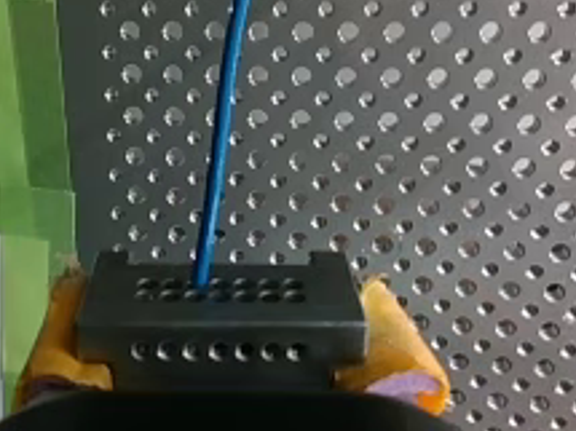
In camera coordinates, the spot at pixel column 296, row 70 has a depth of 14.6 inches.
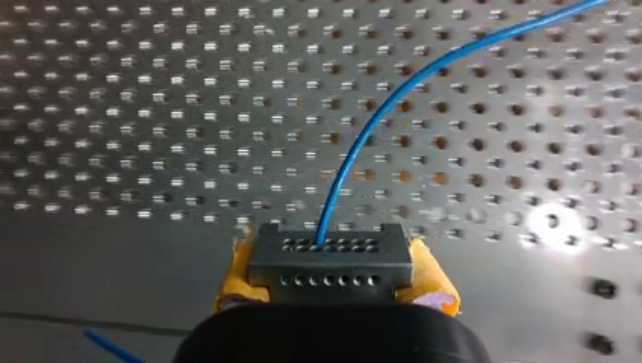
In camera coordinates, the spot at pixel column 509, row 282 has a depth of 9.9 inches.
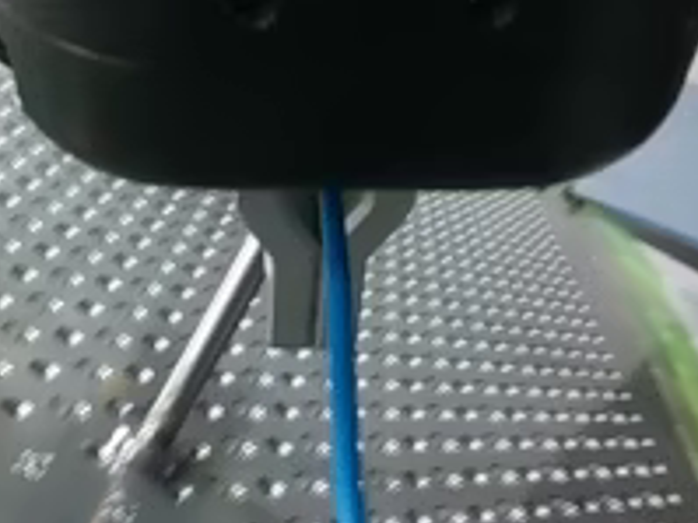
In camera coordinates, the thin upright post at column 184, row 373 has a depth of 8.9 inches.
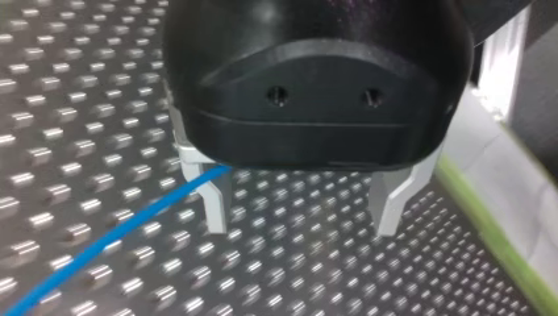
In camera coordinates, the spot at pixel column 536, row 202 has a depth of 22.0 inches.
